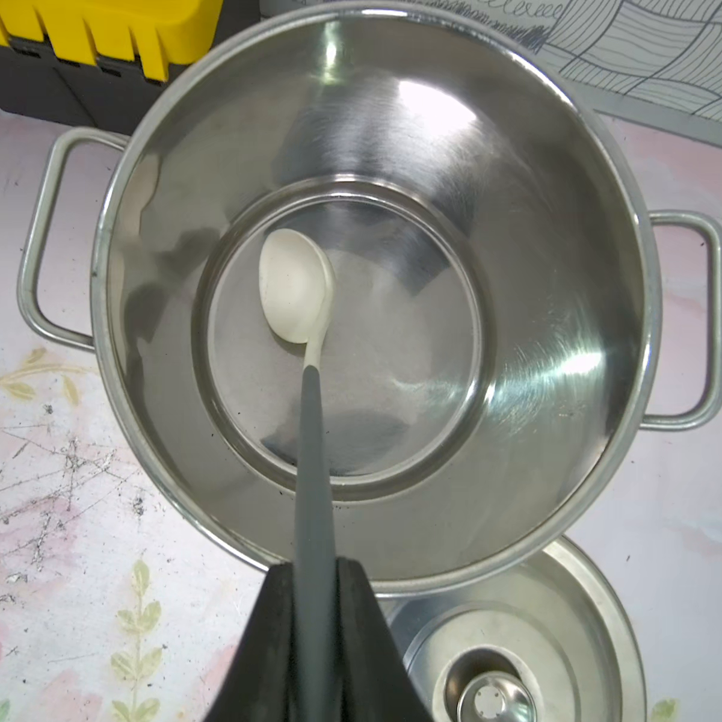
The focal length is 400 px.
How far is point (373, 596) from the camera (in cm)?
8.0
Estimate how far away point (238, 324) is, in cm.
35.2
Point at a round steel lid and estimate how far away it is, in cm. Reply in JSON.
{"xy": [518, 648], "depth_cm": 31.5}
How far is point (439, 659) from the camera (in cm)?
31.5
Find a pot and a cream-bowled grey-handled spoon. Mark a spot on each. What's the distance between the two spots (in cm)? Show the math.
Pot: at (378, 129), depth ≈ 28.2 cm
Cream-bowled grey-handled spoon: at (298, 281), depth ≈ 29.1 cm
Offset across the image ≈ 11.3 cm
Depth offset = 29.1 - 28.2 = 0.9 cm
Distance = √(offset across the image² + depth offset²) = √(11.3² + 0.9²) = 11.3 cm
